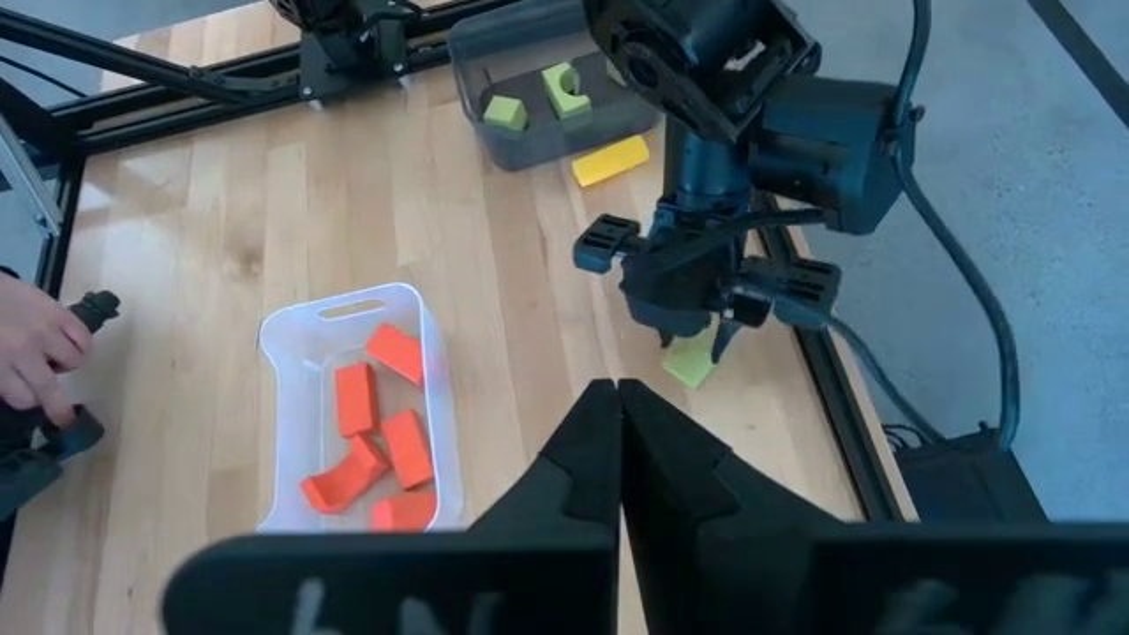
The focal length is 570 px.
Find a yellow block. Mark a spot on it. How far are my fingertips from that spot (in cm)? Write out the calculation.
Where the fingertips would meet: at (617, 414), depth ≈ 10.9 cm
Yellow block: at (625, 156), depth ≈ 55.8 cm
Forward = object depth − fingertip depth = 55.8 − 10.9 = 44.9 cm
Right of the fingertips ≈ 5.1 cm
Down from the fingertips ≈ -17.6 cm
Straight-line distance = √(forward² + right² + down²) = √(44.9² + 5.1² + (-17.6)²) = 48.5 cm
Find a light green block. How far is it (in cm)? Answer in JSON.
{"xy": [507, 115], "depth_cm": 56.5}
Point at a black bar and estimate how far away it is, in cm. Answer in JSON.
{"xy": [67, 43], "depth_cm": 55.2}
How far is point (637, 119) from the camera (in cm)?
55.0
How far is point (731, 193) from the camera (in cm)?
34.9
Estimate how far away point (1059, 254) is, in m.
1.30
